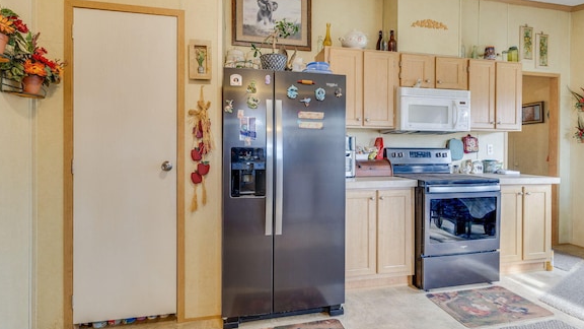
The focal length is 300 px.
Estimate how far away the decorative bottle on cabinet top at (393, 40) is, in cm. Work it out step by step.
Edges: (392, 29), (392, 51)
Real size ≈ 22.5 cm
Apparent size = 51 - 29 = 22 px
Distance = focal length · real size / apparent size = 300 · 22.5 / 22 = 306.8 cm
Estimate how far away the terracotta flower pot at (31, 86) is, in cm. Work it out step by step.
Edges: (22, 84), (42, 84)
Real size ≈ 12.1 cm
Apparent size = 42 - 22 = 20 px
Distance = focal length · real size / apparent size = 300 · 12.1 / 20 = 181.5 cm
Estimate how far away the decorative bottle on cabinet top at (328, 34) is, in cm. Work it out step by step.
Edges: (327, 22), (327, 46)
Real size ≈ 23.9 cm
Apparent size = 46 - 22 = 24 px
Distance = focal length · real size / apparent size = 300 · 23.9 / 24 = 298.8 cm
